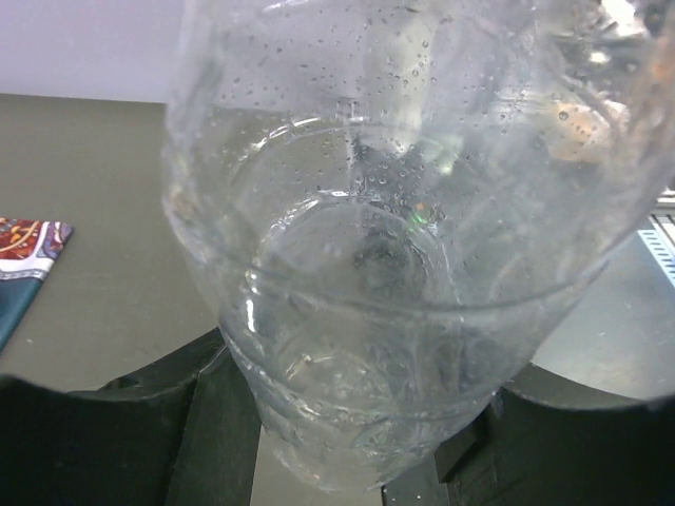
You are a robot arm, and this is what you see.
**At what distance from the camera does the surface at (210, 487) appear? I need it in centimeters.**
8.5

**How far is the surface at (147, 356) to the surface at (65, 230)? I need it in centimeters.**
22.0

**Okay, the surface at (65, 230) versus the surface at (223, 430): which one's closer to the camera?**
surface at (223, 430)

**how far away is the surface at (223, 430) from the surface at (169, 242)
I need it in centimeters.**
50.7

